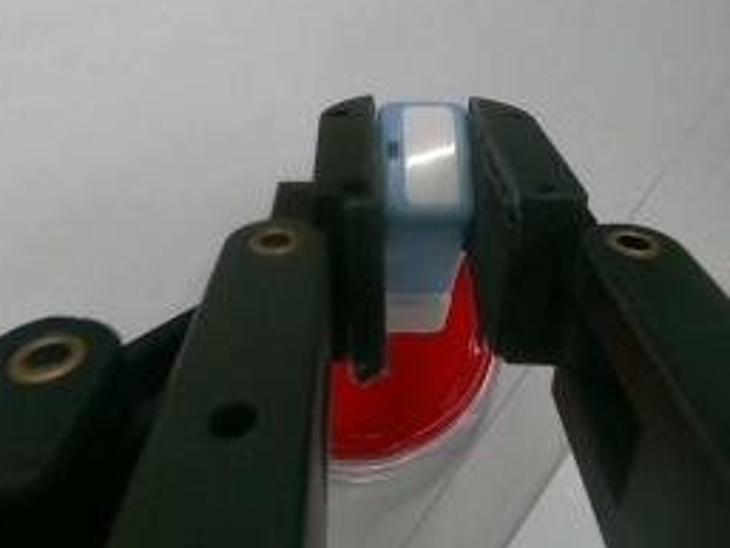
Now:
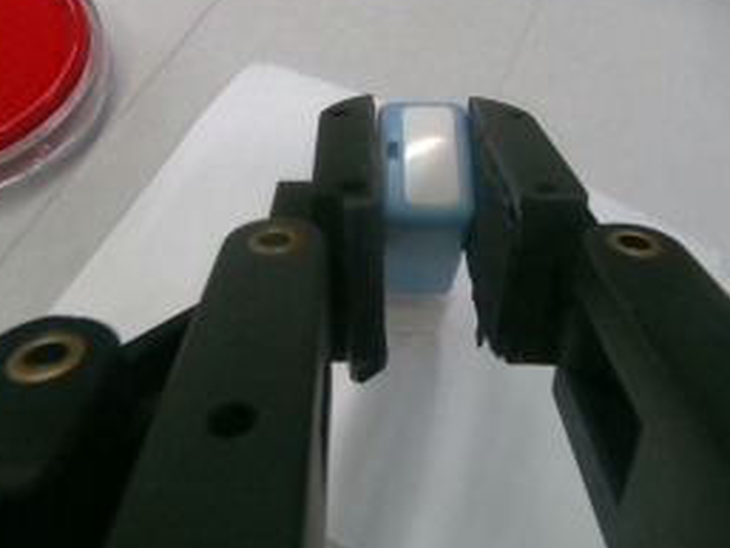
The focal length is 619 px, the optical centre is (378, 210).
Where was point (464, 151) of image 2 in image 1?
moved
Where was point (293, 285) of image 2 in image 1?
on the gripper
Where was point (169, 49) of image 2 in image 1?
hidden
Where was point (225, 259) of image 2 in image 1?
on the gripper
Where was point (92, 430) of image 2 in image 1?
on the gripper
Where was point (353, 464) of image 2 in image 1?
out of view
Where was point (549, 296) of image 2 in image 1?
on the gripper
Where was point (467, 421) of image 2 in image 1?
out of view
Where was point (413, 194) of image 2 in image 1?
moved
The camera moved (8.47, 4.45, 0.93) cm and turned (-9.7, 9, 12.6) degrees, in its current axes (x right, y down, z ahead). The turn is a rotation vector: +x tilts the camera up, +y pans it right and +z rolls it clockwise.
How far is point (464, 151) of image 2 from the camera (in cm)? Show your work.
Match in image 1: it moved, so can't triangulate
Estimated depth ≈ 10.6 cm
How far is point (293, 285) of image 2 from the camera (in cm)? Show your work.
Match in image 1: it moves with the camera, so can't triangulate
Estimated depth ≈ 7.2 cm
